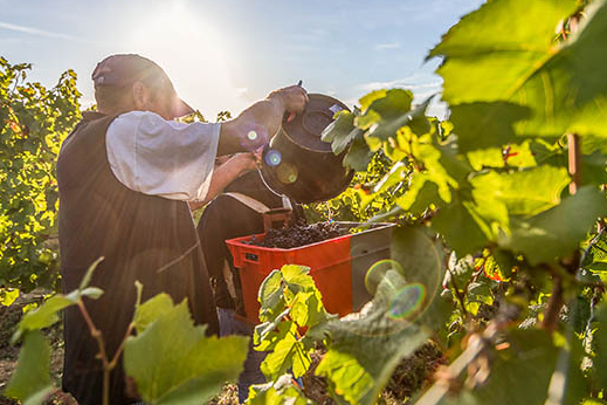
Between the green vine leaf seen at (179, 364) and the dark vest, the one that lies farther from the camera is the dark vest.
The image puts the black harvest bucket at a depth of 4.3 feet.
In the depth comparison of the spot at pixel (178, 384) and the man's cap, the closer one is the spot at pixel (178, 384).
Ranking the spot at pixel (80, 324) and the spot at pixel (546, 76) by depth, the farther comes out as the spot at pixel (80, 324).
